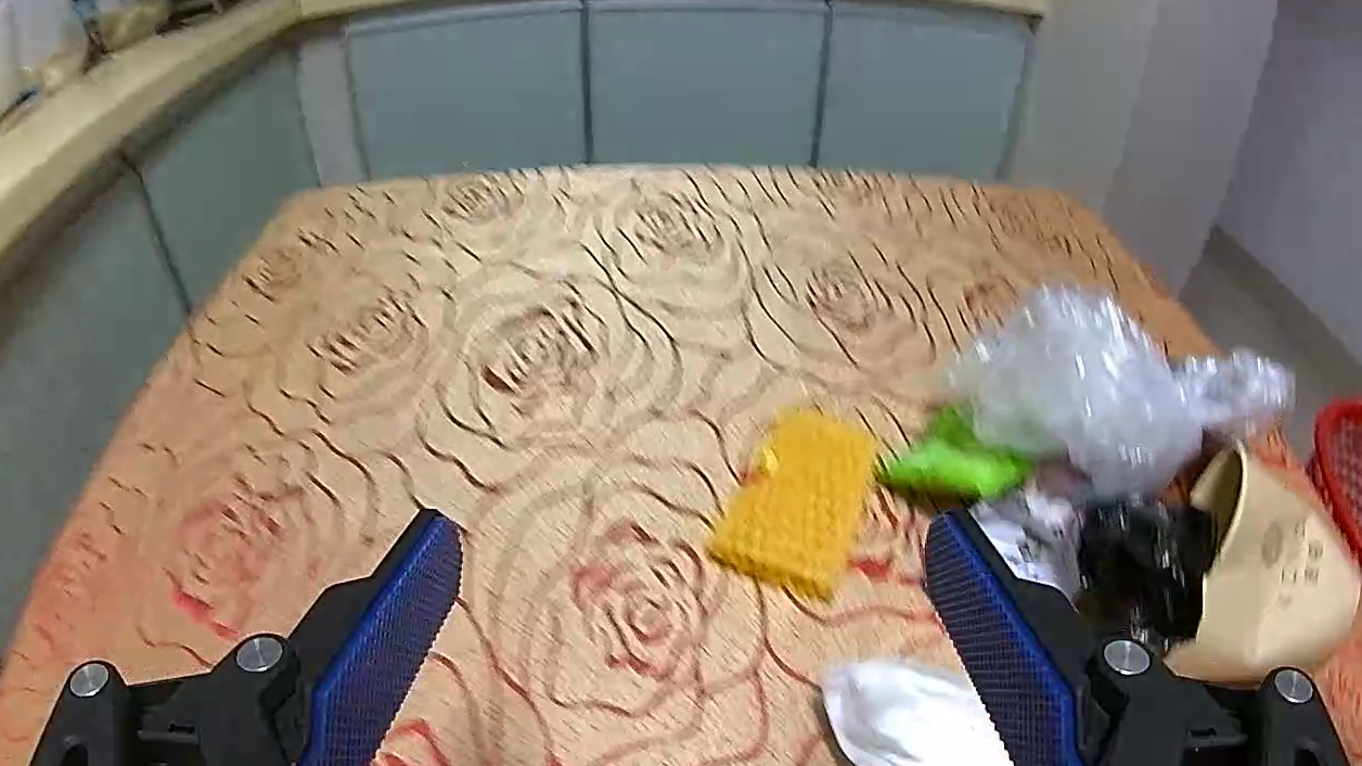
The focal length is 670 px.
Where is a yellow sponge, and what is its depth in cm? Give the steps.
Pixel: (787, 526)
Endpoints: (748, 481), (859, 522)
Size in the image = √((859 - 748)² + (522 - 481)²) = 118 px
Real size ≈ 4.4 cm
Distance from the camera = focal length · real size / size in the image = 670 · 4.4 / 118 = 25.0 cm
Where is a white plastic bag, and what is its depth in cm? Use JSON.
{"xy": [1070, 374], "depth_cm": 20.3}
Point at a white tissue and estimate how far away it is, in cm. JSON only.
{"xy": [908, 723], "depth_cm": 16.2}
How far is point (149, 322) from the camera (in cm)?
48.2
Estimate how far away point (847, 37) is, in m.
0.928
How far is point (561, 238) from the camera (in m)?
0.407
